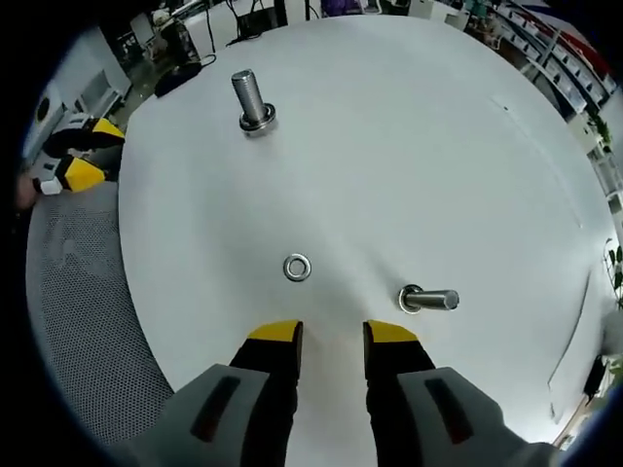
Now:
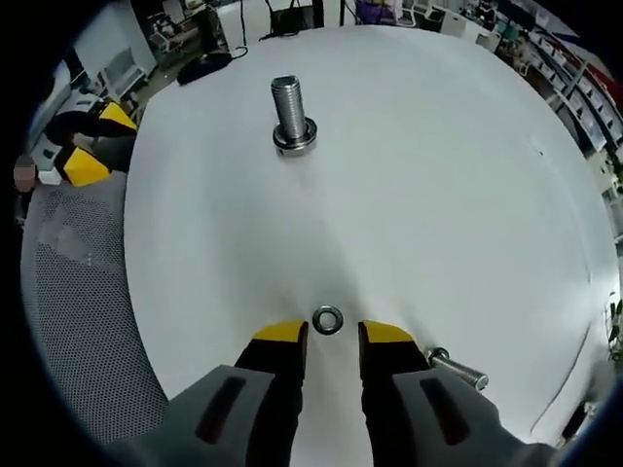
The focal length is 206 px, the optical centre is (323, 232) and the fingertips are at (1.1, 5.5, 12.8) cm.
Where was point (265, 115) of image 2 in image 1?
[232, 108]
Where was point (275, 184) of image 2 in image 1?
[245, 161]
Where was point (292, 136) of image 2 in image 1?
[254, 119]
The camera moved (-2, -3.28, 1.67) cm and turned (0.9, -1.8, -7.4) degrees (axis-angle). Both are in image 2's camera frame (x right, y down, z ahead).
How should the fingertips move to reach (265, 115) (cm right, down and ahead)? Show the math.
Match in image 1: (232, 108)
Lens distortion: too large to triangulate
Depth by eye ≈ 18.5 cm
Right of the camera ≈ -6.2 cm
Down from the camera ≈ -12.4 cm
Offset = (right, down, depth) − fingertips = (-6.2, -12.4, 18.5) − (1.1, 5.5, 12.8) = (-7.3, -17.9, 5.7) cm
Is that point where the fingertips would close? no
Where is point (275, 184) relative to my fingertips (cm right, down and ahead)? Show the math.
Match in image 1: (245, 161)
Lens distortion: too large to triangulate
Depth by eye ≈ 15.6 cm
Right of the camera ≈ -3.8 cm
Down from the camera ≈ -3.8 cm
Offset = (right, down, depth) − fingertips = (-3.8, -3.8, 15.6) − (1.1, 5.5, 12.8) = (-4.9, -9.3, 2.8) cm
Is that point where the fingertips would close? no
